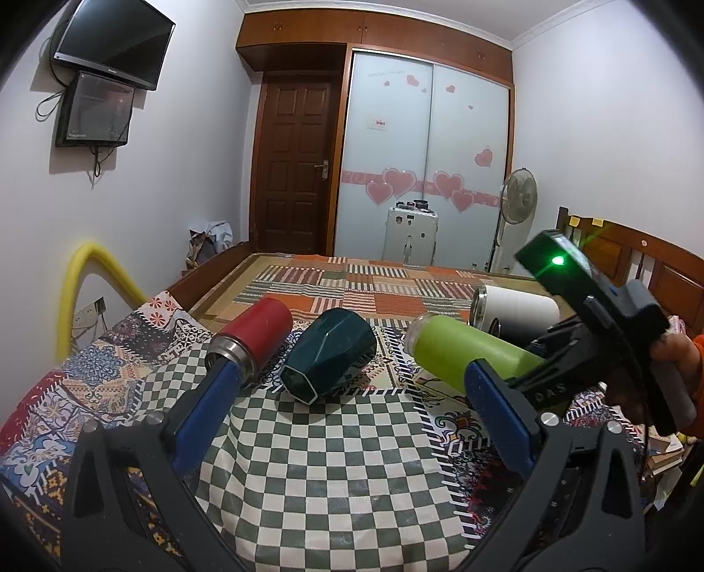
The spot at [198, 165] and the spot at [130, 249] differ in depth, and the closer of them is the spot at [130, 249].
From the lens, the spot at [165, 287] is about 1.41 meters away.
The spot at [409, 187] has a depth from the camera of 2.10 meters.
Straight-line distance, the spot at [250, 317] to the spot at [130, 249]: 1.30 meters.
Of the spot at [289, 419] and the spot at [381, 175], the more distant from the viewpoint is the spot at [381, 175].
The spot at [250, 317] has a depth from the camera of 0.28 meters.
The spot at [165, 287] and the spot at [381, 175] sit about 1.80 meters from each other.
